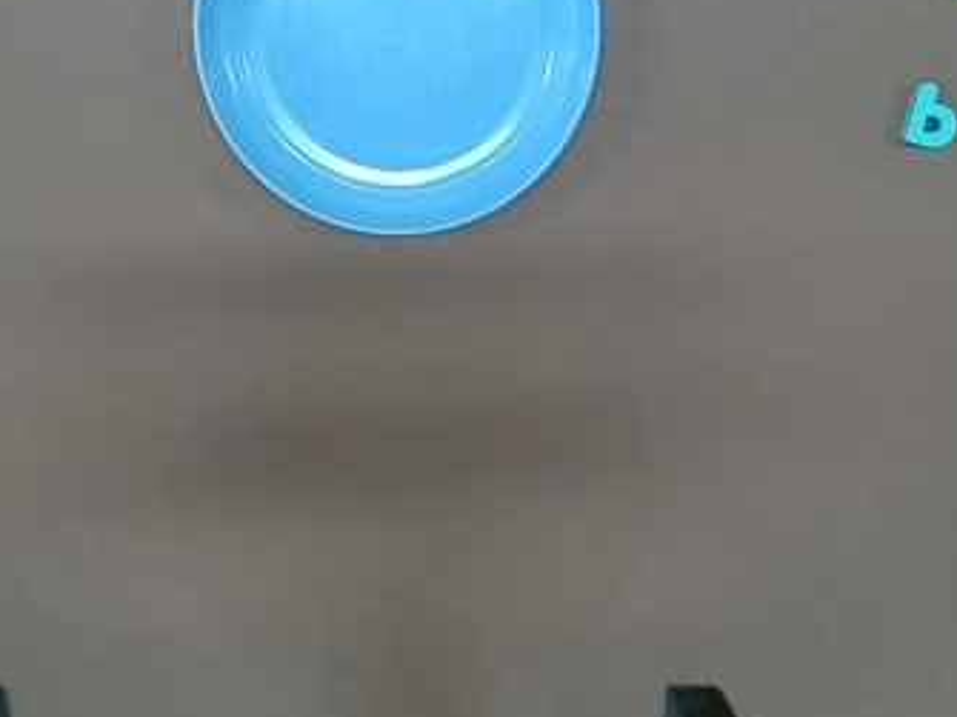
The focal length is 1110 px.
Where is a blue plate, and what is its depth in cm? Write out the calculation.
Location: (398, 24)
Edges: (192, 28), (601, 28)
Apparent size = 601 − 192 = 409 px
True size ≈ 19.9 cm
Distance = focal length × true size ÷ apparent size = 1110 × 19.9 ÷ 409 = 54.0 cm
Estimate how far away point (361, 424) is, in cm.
61.4
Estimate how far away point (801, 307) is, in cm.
59.9
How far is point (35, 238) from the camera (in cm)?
58.5
